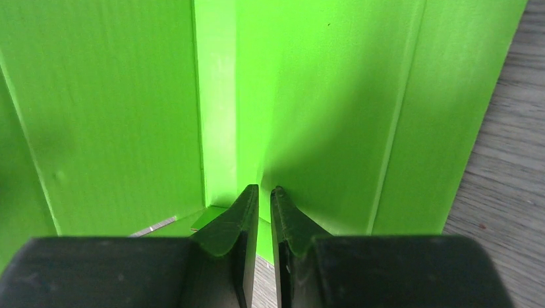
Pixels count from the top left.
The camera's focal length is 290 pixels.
- depth at the surface at (x=445, y=34): 79 millimetres
- depth to the surface at (x=285, y=236): 81 millimetres
- Euclidean the surface at (x=395, y=191)–the surface at (x=445, y=34): 52 millimetres
- the surface at (x=313, y=154) to the surface at (x=285, y=236) straight line: 49 millimetres
- farther item, the surface at (x=178, y=171) vs the surface at (x=395, y=191): the surface at (x=178, y=171)
- the surface at (x=313, y=154) depth: 122 millimetres
